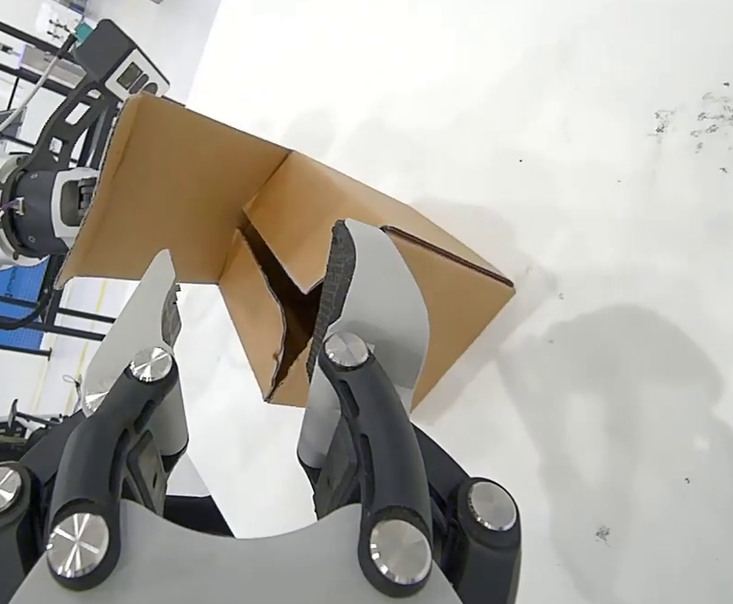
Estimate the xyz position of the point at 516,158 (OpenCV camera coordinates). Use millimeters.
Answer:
(65, -64, 207)

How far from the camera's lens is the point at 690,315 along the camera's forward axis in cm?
15.6

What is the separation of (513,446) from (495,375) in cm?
2.7

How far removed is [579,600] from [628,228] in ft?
0.404

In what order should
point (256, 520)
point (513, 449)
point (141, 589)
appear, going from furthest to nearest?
1. point (256, 520)
2. point (513, 449)
3. point (141, 589)

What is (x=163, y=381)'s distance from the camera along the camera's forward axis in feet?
0.264

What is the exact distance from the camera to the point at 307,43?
0.356m

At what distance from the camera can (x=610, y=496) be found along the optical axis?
0.163m

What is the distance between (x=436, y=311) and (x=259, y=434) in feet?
0.574

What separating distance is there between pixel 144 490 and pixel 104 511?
18mm

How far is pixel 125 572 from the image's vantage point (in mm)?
54

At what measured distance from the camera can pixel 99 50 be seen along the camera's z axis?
0.216m

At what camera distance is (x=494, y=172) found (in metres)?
0.213

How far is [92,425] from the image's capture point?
0.069 metres

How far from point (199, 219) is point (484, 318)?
0.134 metres

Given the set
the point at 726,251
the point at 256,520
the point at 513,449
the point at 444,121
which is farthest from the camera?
the point at 256,520

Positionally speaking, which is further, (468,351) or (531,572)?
(468,351)

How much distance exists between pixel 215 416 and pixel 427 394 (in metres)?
0.196

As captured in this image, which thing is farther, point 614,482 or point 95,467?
point 614,482

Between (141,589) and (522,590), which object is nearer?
(141,589)

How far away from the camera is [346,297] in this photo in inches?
4.06

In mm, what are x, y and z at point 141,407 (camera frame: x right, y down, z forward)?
(-41, 20, 76)

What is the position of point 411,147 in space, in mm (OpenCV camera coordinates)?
(24, -87, 252)
